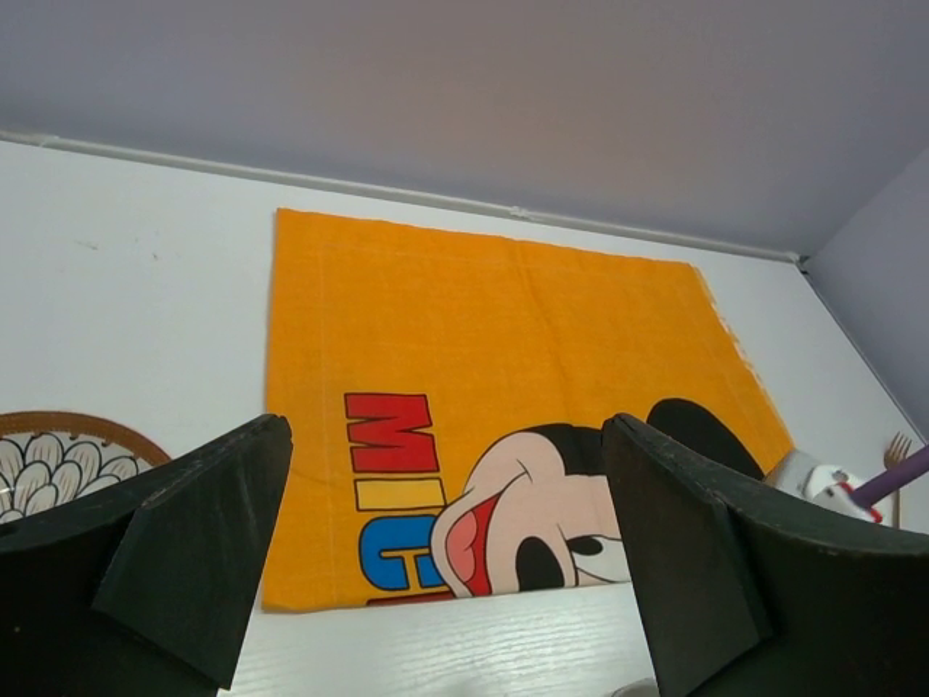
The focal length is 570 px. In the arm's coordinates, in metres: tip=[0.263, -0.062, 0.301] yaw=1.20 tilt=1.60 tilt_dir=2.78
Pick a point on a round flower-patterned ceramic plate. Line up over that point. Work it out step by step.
Round flower-patterned ceramic plate: pixel (60, 456)
Where the gripper would land: (320, 665)
Gap right in the picture: about -0.199 m
Gap up in the picture: about 0.116 m
Picture right, in the arm's axes = (cos(yaw), sin(yaw)) = (cos(1.20), sin(1.20)) = (0.362, 0.932)
Picture up, in the arm's axes = (-sin(yaw), cos(yaw)) = (-0.932, 0.362)
Move = gap right * picture right + gap up * picture up = -0.199 * (0.362, 0.932) + 0.116 * (-0.932, 0.362) = (-0.180, -0.143) m
Goal = tip + move = (0.263, -0.062) + (-0.180, -0.143) = (0.083, -0.205) m
Distance to move = sqrt((-0.180)^2 + (-0.143)^2) = 0.230 m
Lined up to begin with (within 0.02 m)? 0.230 >= 0.02, so no
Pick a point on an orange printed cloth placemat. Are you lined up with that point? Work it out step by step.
Orange printed cloth placemat: pixel (450, 369)
Where the gripper would land: (320, 665)
Gap right in the picture: about 0.078 m
Gap up in the picture: about 0.260 m
Picture right, in the arm's axes = (cos(yaw), sin(yaw)) = (cos(1.20), sin(1.20)) = (0.362, 0.932)
Picture up, in the arm's axes = (-sin(yaw), cos(yaw)) = (-0.932, 0.362)
Move = gap right * picture right + gap up * picture up = 0.078 * (0.362, 0.932) + 0.260 * (-0.932, 0.362) = (-0.214, 0.167) m
Goal = tip + move = (0.263, -0.062) + (-0.214, 0.167) = (0.049, 0.105) m
Distance to move = sqrt((-0.214)^2 + 0.167^2) = 0.271 m
Lined up (within 0.02 m)? 0.271 >= 0.02, so no
